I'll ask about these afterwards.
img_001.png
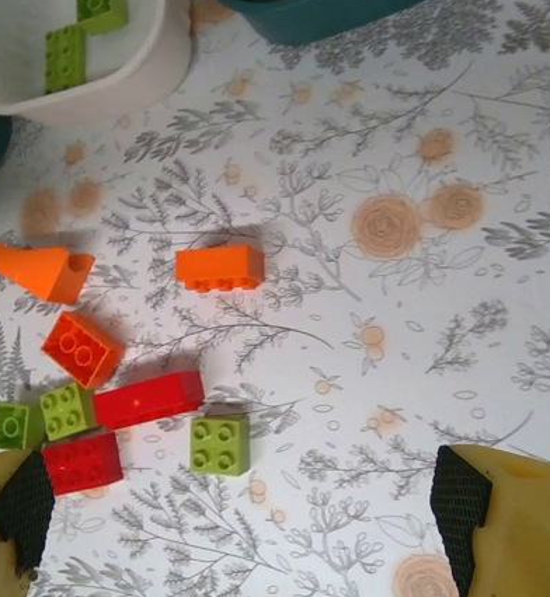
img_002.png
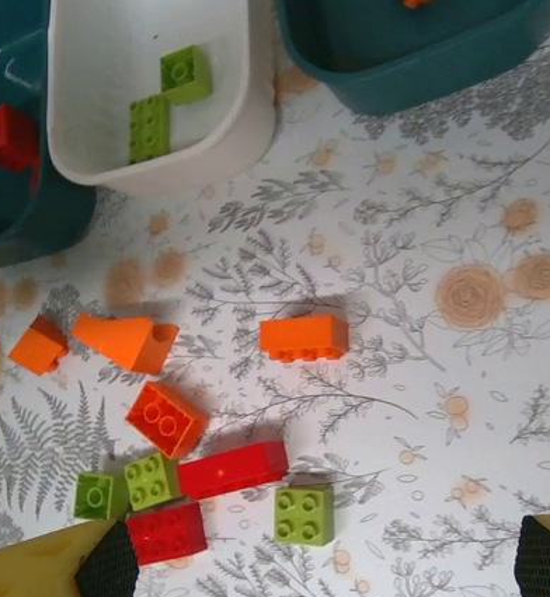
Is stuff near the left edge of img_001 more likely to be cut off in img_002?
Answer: no
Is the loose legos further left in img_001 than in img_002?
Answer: yes
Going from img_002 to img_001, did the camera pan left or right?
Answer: right
